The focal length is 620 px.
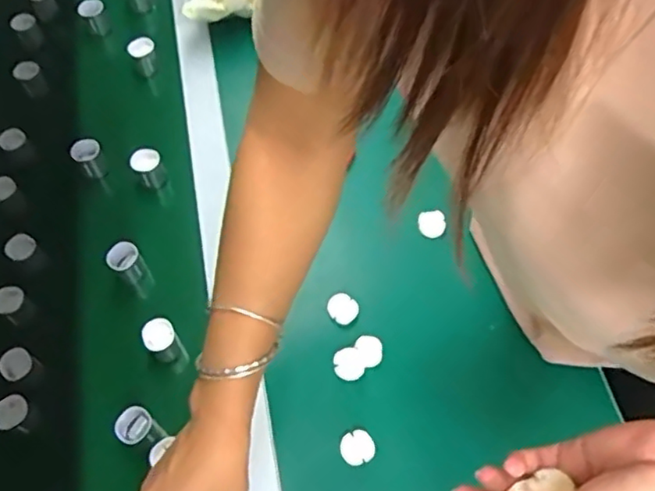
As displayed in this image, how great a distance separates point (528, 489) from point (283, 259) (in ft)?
0.675

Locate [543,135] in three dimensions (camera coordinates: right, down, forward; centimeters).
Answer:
(8.0, -4.1, 23.9)

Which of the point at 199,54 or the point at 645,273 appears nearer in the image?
the point at 645,273

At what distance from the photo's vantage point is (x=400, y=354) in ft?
1.916

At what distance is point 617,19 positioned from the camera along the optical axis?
0.648 feet

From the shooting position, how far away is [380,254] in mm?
615

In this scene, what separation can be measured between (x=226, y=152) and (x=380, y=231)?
0.708 ft

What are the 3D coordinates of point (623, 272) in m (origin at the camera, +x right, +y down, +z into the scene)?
(0.132, 0.012, 0.290)

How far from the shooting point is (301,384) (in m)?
0.557

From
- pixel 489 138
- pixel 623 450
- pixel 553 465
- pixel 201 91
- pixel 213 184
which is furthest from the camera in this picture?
pixel 201 91

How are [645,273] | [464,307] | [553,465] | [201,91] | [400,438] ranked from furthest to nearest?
[201,91]
[464,307]
[400,438]
[553,465]
[645,273]

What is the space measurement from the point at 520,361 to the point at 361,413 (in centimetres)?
15.4

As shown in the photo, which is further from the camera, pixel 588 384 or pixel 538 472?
pixel 588 384

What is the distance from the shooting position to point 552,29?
213 millimetres

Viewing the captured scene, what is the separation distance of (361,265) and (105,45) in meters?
0.471

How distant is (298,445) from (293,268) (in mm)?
188

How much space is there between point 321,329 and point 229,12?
0.412m

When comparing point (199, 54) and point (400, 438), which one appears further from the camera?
point (199, 54)

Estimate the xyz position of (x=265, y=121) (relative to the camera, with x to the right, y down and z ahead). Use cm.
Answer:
(-3.8, -7.7, 38.6)

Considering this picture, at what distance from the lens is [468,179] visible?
0.863 ft

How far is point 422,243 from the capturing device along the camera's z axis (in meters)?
0.632

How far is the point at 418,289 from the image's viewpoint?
61.2 centimetres

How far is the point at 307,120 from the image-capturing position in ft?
1.263
